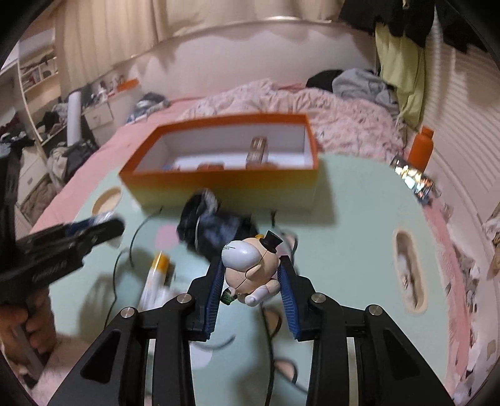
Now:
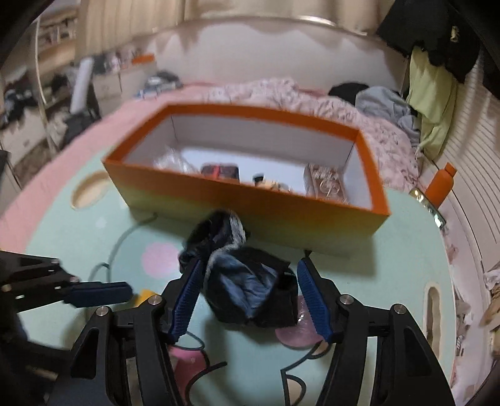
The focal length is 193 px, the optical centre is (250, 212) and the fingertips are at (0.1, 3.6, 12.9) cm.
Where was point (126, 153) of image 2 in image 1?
[133, 167]
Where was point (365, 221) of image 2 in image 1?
[310, 178]
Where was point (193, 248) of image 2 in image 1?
[185, 220]
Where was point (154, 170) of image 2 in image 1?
[157, 173]
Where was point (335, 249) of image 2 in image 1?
[295, 206]
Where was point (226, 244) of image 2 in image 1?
[204, 210]
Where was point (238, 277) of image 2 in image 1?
[215, 228]
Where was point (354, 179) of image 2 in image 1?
[306, 152]
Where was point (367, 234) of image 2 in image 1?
[311, 188]
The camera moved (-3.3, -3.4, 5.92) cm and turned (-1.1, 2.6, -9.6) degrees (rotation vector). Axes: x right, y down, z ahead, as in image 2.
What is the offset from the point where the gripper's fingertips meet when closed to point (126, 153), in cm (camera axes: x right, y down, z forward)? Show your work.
Same point in image 1: (133, 167)
Lens distortion: too large to triangulate
Depth by eye ≈ 16.4 cm
Right of the camera ≈ -13.0 cm
Down from the camera ≈ -6.1 cm
From the fingertips = (right, down, depth) - fingertips = (-13.0, -6.1, 16.4) - (0.1, 3.6, 12.9) = (-13.1, -9.7, 3.5) cm
Between the fingers? no
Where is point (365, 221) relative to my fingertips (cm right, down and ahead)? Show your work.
Same point in image 1: (310, 178)
Lens distortion: too large to triangulate
Depth by eye ≈ 11.5 cm
Right of the camera ≈ 7.9 cm
Down from the camera ≈ 0.6 cm
From the fingertips = (right, down, depth) - fingertips = (7.9, 0.6, 11.5) - (0.1, 3.6, 12.9) = (7.8, -3.0, -1.4) cm
Between the fingers? no
